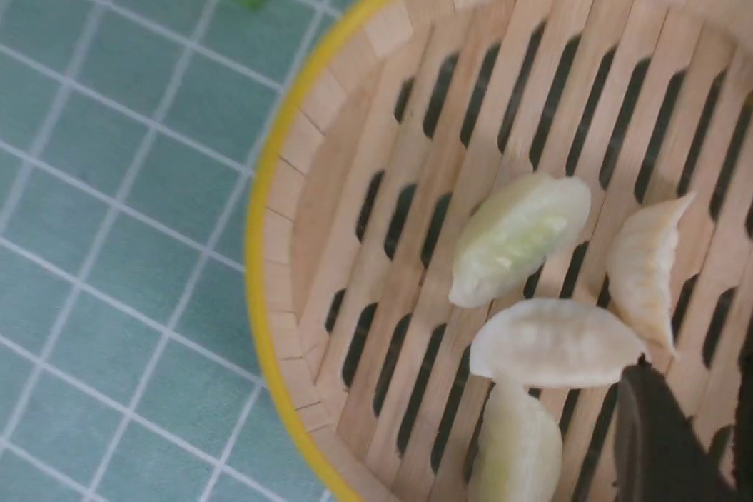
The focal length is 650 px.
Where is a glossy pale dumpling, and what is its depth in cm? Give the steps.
Location: (519, 442)
Edges: (478, 438), (561, 455)
Size in the image = √((561 − 478)² + (455 − 438)²) = 85 px
True size ≈ 2.9 cm
Depth = focal length × true size ÷ size in the image = 650 × 2.9 ÷ 85 = 22.2 cm
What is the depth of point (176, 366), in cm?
29.1
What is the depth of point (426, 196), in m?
0.256
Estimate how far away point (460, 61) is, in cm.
25.4
